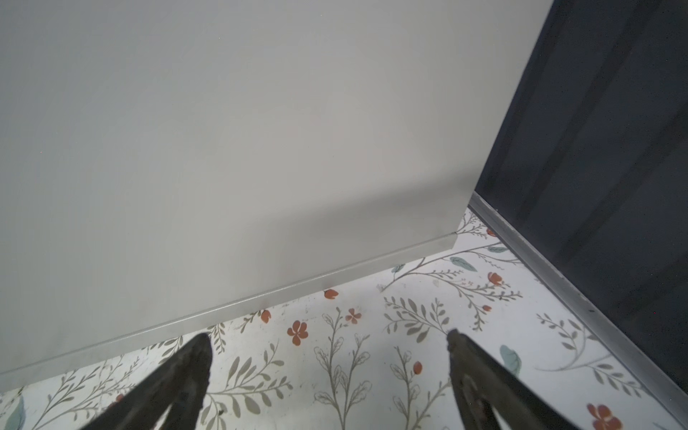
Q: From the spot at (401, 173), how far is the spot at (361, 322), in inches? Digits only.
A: 4.5
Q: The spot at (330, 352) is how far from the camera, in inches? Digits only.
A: 7.1
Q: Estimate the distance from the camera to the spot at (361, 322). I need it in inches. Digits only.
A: 7.6
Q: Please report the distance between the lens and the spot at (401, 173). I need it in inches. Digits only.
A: 6.2
